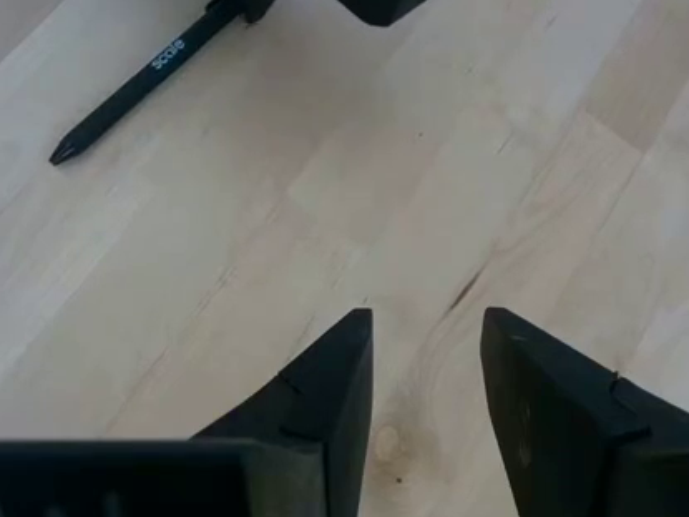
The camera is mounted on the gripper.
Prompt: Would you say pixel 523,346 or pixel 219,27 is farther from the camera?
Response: Probably pixel 219,27.

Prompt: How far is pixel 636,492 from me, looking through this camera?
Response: Pixel 636,492 sits about 2.0 inches away.

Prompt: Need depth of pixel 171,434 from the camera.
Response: The camera is 9.3 inches from pixel 171,434.

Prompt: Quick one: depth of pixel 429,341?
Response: It's about 10.0 inches away.

